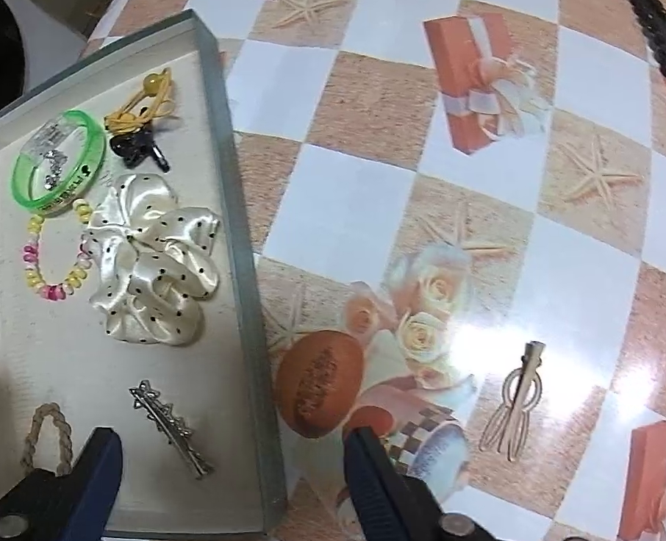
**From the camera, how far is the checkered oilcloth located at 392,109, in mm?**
About 236 mm.

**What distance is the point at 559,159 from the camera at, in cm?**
About 21.3 cm.

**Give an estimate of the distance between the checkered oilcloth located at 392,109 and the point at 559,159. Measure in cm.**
About 9.3 cm.

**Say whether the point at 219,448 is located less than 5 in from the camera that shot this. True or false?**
False.

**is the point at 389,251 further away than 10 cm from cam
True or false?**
True.

